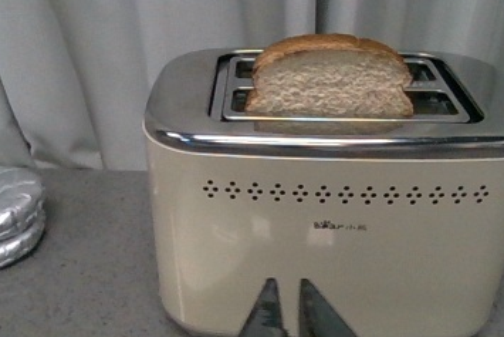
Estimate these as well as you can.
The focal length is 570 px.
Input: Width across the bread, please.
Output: about 49 millimetres
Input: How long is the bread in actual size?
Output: about 94 millimetres
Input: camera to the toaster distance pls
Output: about 341 millimetres
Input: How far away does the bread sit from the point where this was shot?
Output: about 339 millimetres
